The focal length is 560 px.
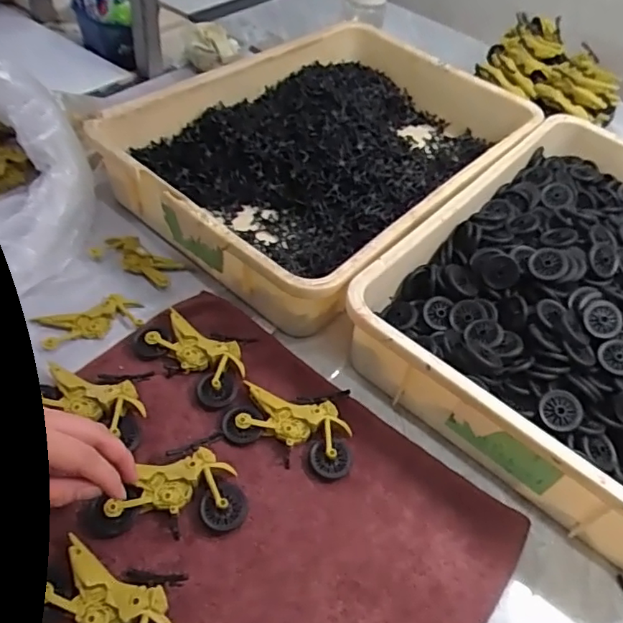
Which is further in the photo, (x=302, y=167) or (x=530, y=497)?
(x=302, y=167)

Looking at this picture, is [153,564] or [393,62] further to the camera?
[393,62]

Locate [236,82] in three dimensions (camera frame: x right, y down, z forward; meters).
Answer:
(-0.101, -0.309, 0.751)

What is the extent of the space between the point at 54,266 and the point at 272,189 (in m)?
0.268

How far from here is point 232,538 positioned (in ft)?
1.438

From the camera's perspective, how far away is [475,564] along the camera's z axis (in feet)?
1.466

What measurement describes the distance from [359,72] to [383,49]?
4.8 cm

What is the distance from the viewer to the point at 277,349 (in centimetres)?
55.6

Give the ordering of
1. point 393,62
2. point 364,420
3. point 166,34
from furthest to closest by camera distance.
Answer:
point 166,34 > point 393,62 > point 364,420

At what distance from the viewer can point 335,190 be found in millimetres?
683

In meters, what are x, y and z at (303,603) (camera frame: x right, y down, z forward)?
(-0.006, 0.217, 0.414)

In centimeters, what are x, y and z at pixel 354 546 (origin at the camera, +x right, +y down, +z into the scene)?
(3.5, 18.8, 44.4)

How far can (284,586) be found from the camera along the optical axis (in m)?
0.419

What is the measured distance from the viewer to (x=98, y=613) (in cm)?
38.1

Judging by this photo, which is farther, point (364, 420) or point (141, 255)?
point (141, 255)

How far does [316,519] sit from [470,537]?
0.130 m

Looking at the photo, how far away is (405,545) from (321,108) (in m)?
0.547

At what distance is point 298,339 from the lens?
58.1 centimetres

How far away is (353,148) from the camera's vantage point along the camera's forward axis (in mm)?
703

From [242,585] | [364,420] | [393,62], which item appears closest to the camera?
[242,585]

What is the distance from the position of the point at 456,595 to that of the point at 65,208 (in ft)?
1.689

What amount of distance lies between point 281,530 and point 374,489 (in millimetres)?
88

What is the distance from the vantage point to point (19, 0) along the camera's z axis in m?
1.023
